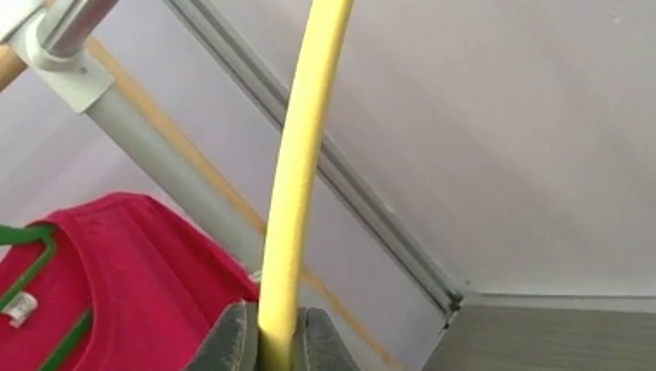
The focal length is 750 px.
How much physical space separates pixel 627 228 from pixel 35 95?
1.936 feet

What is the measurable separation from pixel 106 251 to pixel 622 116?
1.485ft

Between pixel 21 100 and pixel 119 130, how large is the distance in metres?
0.409

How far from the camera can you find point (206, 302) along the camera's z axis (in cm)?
74.1

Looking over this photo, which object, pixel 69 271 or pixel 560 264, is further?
pixel 560 264

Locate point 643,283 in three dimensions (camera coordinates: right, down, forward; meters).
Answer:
(0.312, 0.099, 0.751)

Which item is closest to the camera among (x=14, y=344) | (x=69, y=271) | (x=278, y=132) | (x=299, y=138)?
(x=299, y=138)

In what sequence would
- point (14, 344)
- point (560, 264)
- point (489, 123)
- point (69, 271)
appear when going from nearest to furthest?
1. point (14, 344)
2. point (69, 271)
3. point (489, 123)
4. point (560, 264)

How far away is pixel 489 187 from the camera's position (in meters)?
0.787

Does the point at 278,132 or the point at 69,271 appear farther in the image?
the point at 278,132

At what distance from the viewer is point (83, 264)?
63.5 cm

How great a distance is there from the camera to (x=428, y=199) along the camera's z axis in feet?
2.860

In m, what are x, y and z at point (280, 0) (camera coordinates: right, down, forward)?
(-0.049, -0.186, 0.767)

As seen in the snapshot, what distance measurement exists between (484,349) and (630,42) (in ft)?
1.332

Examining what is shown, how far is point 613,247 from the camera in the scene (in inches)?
29.17

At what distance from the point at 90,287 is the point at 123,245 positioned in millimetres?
58

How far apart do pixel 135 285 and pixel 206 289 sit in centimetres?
9.9

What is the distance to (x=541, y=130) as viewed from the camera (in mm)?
686

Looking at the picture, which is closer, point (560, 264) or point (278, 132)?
point (560, 264)

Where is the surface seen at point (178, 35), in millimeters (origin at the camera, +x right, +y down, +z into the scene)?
(-168, -167, 840)

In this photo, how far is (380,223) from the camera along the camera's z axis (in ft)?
3.084

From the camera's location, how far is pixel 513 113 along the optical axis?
0.691m

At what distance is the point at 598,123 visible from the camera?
0.642 meters
